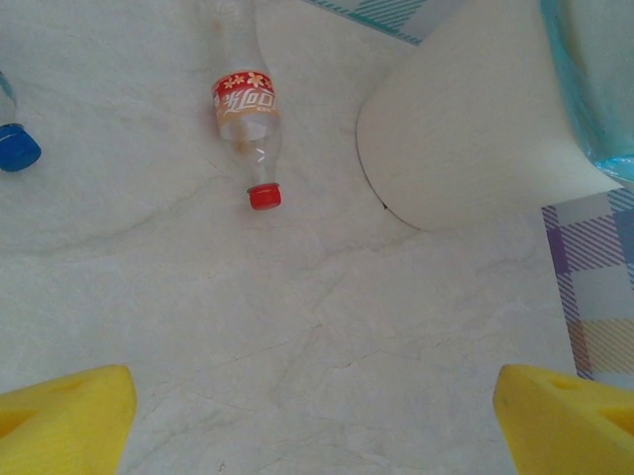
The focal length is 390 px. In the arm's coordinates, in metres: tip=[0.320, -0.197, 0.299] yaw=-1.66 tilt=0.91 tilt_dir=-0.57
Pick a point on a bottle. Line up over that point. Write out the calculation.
Bottle: pixel (248, 114)
Where the gripper would land: (138, 374)
Error right in the image ~ 0.057 m
Error up in the image ~ 0.231 m
Image right, in the arm's axes = (cos(yaw), sin(yaw)) = (cos(-1.66), sin(-1.66)) = (-0.089, -0.996)
Image up, in the arm's axes = (-sin(yaw), cos(yaw)) = (0.996, -0.089)
Move = error right * image right + error up * image up = 0.057 * (-0.089, -0.996) + 0.231 * (0.996, -0.089) = (0.225, -0.077) m
Goal = tip + move = (0.320, -0.197) + (0.225, -0.077) = (0.545, -0.274) m
Length of the move = sqrt(0.225**2 + (-0.077)**2) = 0.238 m
Already lined up (within 0.02 m)? 0.238 >= 0.02, so no
